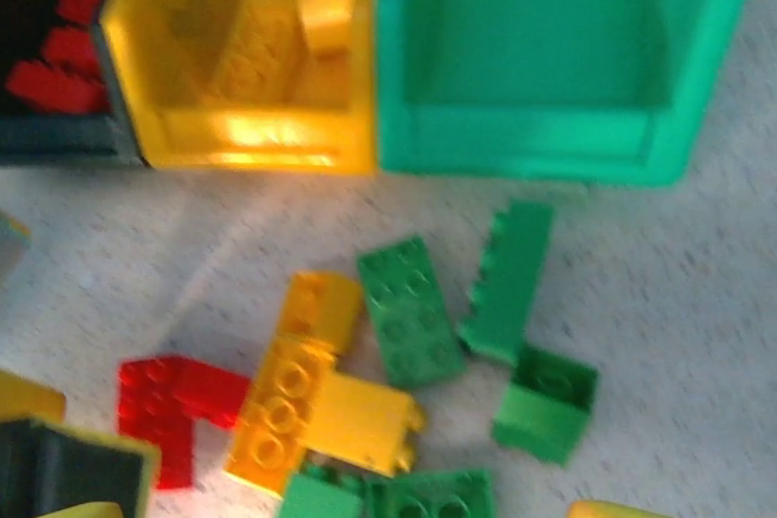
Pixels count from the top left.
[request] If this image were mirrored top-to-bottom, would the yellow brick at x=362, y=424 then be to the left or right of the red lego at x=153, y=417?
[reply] right
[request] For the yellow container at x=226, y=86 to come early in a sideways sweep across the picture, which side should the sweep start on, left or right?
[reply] left
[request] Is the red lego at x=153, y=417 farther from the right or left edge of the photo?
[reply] right
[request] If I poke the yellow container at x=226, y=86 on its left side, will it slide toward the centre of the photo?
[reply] yes
